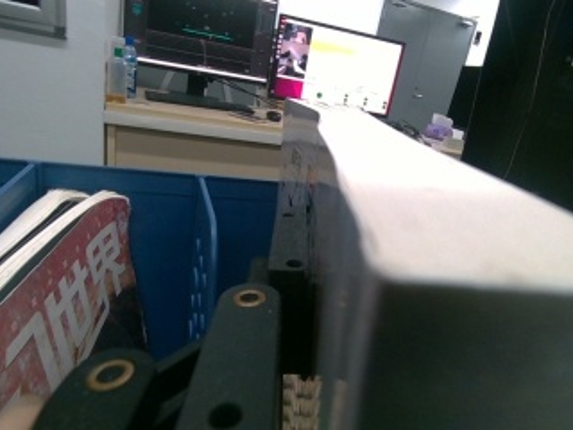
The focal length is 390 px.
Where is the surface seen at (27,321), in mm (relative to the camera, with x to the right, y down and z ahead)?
(-82, 34, 127)

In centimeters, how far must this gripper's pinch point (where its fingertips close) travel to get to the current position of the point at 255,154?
138.4

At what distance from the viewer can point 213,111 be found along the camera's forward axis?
4.956 ft

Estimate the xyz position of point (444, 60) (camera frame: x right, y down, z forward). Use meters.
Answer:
(2.024, -1.980, 4.849)

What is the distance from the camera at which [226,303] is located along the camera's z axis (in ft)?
0.26

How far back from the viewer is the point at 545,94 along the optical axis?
130.7cm

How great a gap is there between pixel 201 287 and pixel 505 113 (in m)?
1.49

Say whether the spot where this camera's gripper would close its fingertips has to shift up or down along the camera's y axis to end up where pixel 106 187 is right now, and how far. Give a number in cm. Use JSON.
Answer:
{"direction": "up", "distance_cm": 2.3}

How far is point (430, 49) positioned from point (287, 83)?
3.80 meters

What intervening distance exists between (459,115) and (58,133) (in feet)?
6.60

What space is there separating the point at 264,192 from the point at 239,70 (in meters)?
1.62

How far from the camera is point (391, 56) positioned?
1834 mm

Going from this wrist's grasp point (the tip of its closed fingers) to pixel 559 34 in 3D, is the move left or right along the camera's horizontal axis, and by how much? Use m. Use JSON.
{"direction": "right", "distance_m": 0.901}

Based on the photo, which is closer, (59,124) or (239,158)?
(59,124)

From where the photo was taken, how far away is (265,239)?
25.6cm

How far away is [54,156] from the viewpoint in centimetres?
126.9

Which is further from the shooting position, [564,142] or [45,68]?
[564,142]

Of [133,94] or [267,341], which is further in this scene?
[133,94]

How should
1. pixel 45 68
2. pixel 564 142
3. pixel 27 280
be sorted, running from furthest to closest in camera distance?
pixel 564 142, pixel 45 68, pixel 27 280

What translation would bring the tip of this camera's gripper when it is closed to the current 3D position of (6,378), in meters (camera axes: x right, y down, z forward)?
(-0.095, 0.040, 0.001)

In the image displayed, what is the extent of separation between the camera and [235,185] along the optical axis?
23.8cm

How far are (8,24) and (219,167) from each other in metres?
0.72

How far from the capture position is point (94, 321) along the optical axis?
180mm

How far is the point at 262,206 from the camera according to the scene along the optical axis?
24.8 centimetres

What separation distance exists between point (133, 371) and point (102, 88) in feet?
4.49

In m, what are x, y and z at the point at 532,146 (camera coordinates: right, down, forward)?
(0.896, -0.251, 1.366)

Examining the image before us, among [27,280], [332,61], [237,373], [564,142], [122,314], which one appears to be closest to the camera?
[237,373]
